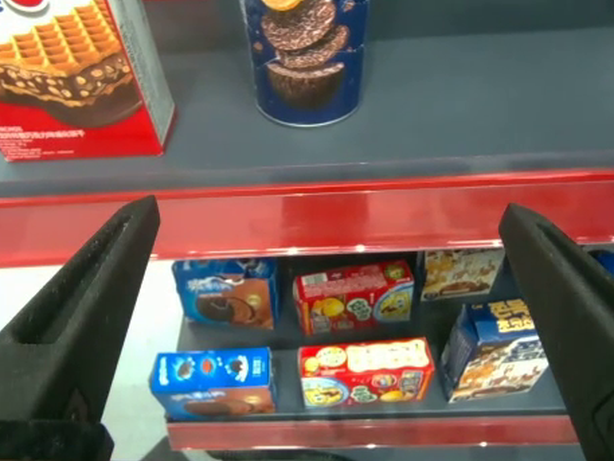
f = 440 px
**Question:** Could you estimate how far the red shelf lip seen at <24, 223> is from the camera? Answer in a sentence.
**Answer:** The camera sees the red shelf lip seen at <24, 223> at a depth of 24.3 cm.

**Question:** Depth reading at the spot at <574, 281>? Answer in a sentence.
**Answer:** The range from the camera to the spot at <574, 281> is 9.7 cm.

**Question:** Depth estimate for the spot at <411, 295>, please. Answer in a sentence.
**Answer:** The spot at <411, 295> sits 60.9 cm from the camera.

**Question:** What is the distance between the camera and the spot at <187, 210>? Answer in a sentence.
**Answer:** The depth of the spot at <187, 210> is 24.3 cm.

**Question:** Say how far the spot at <354, 160> is from the red shelf lip seen at <24, 223>. Answer in a sentence.
**Answer:** The Euclidean distance from the spot at <354, 160> to the red shelf lip seen at <24, 223> measures 18.9 cm.

**Question:** Depth of the spot at <354, 160> from the viewer? Answer in a sentence.
**Answer:** Looking through the camera, the spot at <354, 160> is about 24.1 cm away.

**Question:** Which object lies further away from the lens, the spot at <211, 303> or the spot at <319, 61>? Answer in a sentence.
**Answer:** In terms of distance to the camera, between the spot at <211, 303> and the spot at <319, 61> the larger belongs to the spot at <211, 303>.

